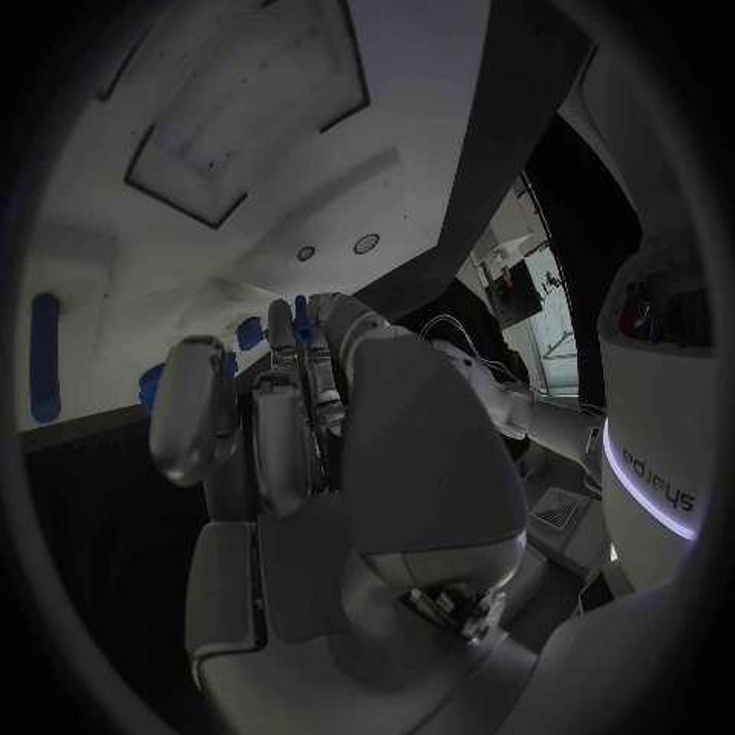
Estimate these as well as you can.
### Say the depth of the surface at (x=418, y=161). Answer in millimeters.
97 millimeters, roughly.

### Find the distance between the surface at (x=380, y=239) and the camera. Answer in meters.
0.156 meters or so.

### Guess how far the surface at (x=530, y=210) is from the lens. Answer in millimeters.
It's roughly 1706 millimeters from the lens.

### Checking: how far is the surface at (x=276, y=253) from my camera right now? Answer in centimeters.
Its depth is about 11.4 centimeters.

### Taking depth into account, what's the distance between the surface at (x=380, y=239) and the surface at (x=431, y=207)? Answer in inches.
It's about 2.0 inches.

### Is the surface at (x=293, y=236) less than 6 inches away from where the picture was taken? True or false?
True

